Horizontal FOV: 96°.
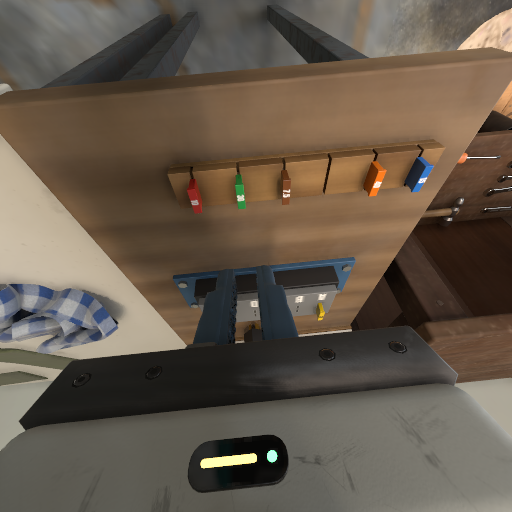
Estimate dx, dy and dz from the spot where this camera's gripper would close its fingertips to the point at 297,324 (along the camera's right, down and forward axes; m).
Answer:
(0.077, 0.099, 0.227)

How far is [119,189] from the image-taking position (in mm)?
166

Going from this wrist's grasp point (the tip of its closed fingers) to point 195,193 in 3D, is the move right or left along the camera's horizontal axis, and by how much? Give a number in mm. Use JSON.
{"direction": "left", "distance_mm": 31}

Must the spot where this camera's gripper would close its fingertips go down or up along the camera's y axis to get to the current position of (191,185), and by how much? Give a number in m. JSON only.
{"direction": "up", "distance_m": 0.061}

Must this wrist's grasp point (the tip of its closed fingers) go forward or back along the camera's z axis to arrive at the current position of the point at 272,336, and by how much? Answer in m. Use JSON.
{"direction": "back", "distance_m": 0.070}

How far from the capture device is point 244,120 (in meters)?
0.138

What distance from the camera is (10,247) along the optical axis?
22.7 centimetres

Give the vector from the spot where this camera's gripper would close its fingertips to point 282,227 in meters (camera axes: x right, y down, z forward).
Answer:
(0.031, -0.043, 0.047)

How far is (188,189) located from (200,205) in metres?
0.014

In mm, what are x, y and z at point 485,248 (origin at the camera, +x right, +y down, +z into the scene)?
(713, -23, 714)

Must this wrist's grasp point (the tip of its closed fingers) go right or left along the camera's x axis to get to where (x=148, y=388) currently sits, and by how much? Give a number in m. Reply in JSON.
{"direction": "left", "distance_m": 0.022}

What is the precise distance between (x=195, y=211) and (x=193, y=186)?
0.018 meters

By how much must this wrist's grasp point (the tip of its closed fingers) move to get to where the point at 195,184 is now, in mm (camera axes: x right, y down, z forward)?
(-32, -63, -15)

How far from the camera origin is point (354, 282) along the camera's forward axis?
297 mm

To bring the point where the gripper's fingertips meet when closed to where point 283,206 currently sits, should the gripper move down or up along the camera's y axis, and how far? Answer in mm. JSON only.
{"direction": "up", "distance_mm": 58}

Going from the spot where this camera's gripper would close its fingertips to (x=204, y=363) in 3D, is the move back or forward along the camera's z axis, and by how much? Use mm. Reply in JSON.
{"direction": "back", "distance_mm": 95}

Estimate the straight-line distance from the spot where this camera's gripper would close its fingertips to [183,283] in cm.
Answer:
11.3

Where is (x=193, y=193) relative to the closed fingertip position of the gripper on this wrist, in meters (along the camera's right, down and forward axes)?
(-0.032, -0.056, -0.018)

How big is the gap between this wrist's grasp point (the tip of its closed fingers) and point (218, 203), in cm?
5.9
